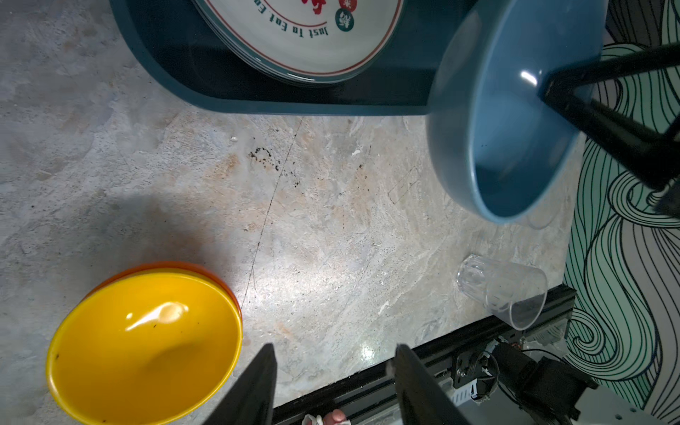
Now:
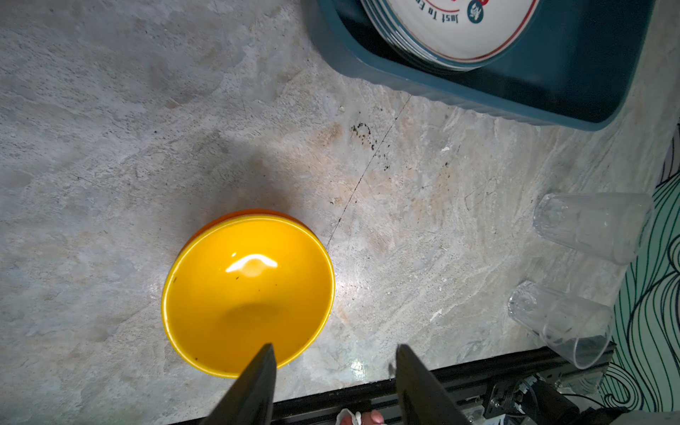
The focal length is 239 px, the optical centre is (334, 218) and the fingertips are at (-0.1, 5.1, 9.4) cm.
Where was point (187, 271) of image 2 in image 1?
[75, 342]
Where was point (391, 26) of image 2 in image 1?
[250, 58]
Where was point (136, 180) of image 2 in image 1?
[25, 257]
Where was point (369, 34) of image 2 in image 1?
[236, 65]
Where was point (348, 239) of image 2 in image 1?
[272, 259]
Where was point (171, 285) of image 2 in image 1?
[54, 362]
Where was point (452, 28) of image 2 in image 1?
[323, 41]
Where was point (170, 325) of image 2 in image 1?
[64, 399]
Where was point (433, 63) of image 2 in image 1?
[308, 83]
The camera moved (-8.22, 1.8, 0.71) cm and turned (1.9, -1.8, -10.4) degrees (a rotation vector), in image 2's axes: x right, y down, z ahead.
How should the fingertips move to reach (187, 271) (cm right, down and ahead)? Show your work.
Match in image 1: (75, 342)
Lens distortion: small
Without the rotation = (75, 342) rotated by (-1.9, 1.8, 10.4) degrees = (69, 300)
Parallax in x = 69 - 187 = -118 px
Pixels from centre = 69 - 334 = -265 px
Depth = (focal length × move right - pixels from centre × move ahead) / parallax = (239 × (-8.22) - (-265) × 0.71) / (-118) = (-1964.58 - (-188.15)) / (-118) = -1776.43 / (-118) = 15.1 cm
Right of the camera ≈ -9.3 cm
Down from the camera ≈ 3.1 cm
From the fingertips = (right, down, depth) - fingertips = (-9.3, 3.1, 15.1) - (-0.1, 5.1, 9.4) = (-9.2, -2.0, 5.7) cm
Between the fingers? no
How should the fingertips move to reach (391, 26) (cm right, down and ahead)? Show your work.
Match in image 1: (250, 58)
Lens distortion: small
Without the rotation = (250, 58) rotated by (-1.9, 1.8, 10.4) degrees = (289, 59)
Parallax in x = 289 - 391 = -102 px
Pixels from centre = 289 - 334 = -45 px
Depth = (focal length × move right - pixels from centre × move ahead) / parallax = (239 × (-8.22) - (-45) × 0.71) / (-102) = (-1964.58 - (-31.95)) / (-102) = -1932.63 / (-102) = 18.9 cm
Right of the camera ≈ 4.5 cm
Down from the camera ≈ -14.3 cm
From the fingertips = (right, down, depth) - fingertips = (4.5, -14.3, 18.9) - (-0.1, 5.1, 9.4) = (4.6, -19.4, 9.5) cm
Between the fingers? no
